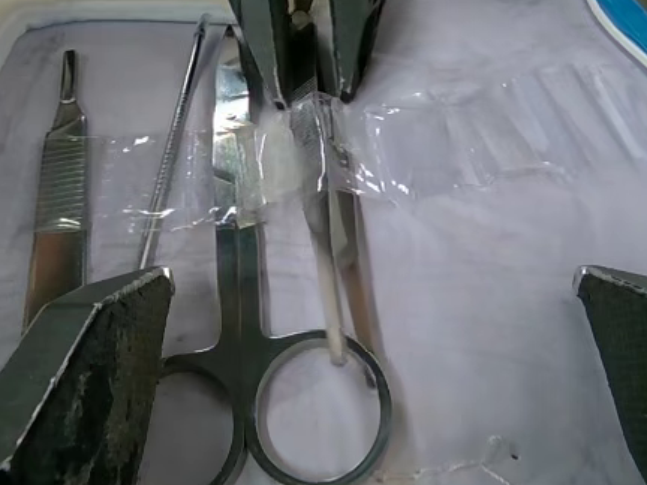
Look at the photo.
the ridged handle at 60,187 vs pixel 162,392 farther: the ridged handle at 60,187
distant one of pixel 315,292, pixel 500,99: pixel 500,99
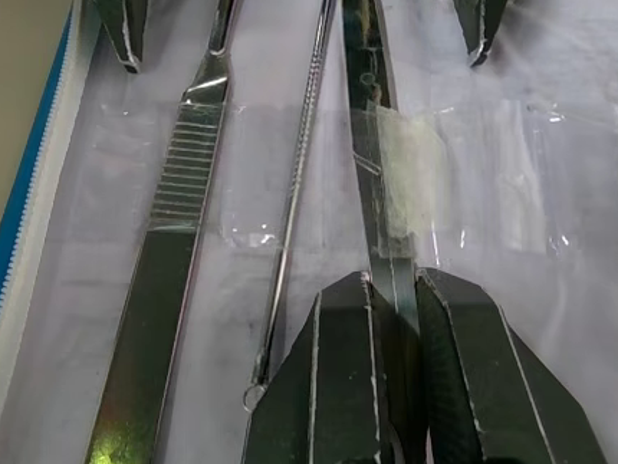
distant one of pixel 328,339, the thin probe at 302,158: the thin probe at 302,158
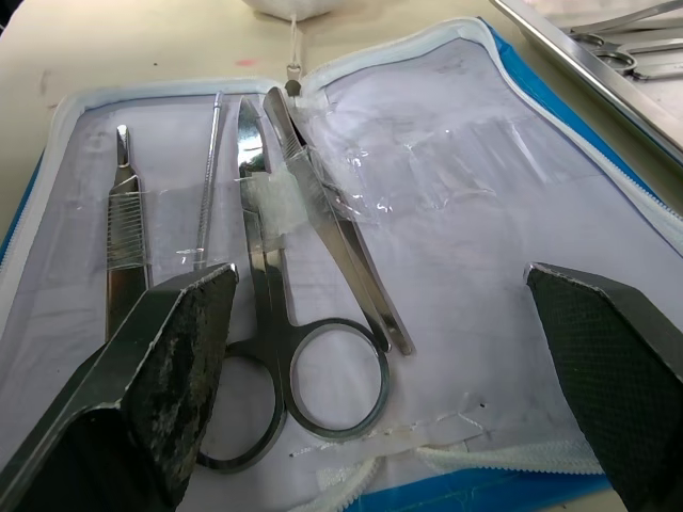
distant one of the thin probe at 209,170, pixel 248,253: the thin probe at 209,170
